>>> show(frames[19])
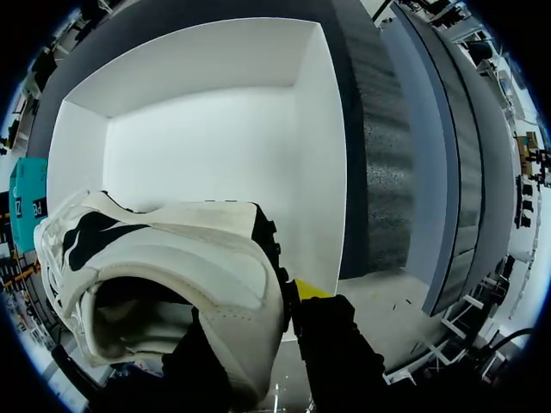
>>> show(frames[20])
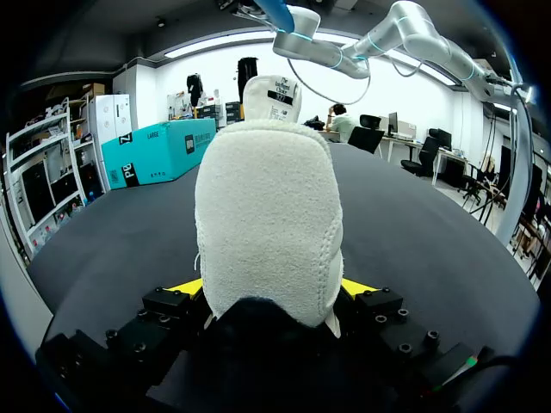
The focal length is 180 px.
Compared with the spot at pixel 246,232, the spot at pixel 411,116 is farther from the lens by 255.2 centimetres.
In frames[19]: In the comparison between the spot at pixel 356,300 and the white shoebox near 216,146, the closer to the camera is the white shoebox near 216,146.
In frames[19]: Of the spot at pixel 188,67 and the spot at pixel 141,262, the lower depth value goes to the spot at pixel 141,262.
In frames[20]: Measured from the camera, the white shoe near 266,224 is 6.0 centimetres away.
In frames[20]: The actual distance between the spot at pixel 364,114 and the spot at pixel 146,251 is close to 217.7 centimetres.
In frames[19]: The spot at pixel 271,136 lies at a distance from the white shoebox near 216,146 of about 8.1 centimetres.
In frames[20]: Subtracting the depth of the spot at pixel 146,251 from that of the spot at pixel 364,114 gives 146.2 centimetres.
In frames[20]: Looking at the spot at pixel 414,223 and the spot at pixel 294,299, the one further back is the spot at pixel 414,223.
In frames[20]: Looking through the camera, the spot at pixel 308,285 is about 6.1 centimetres away.
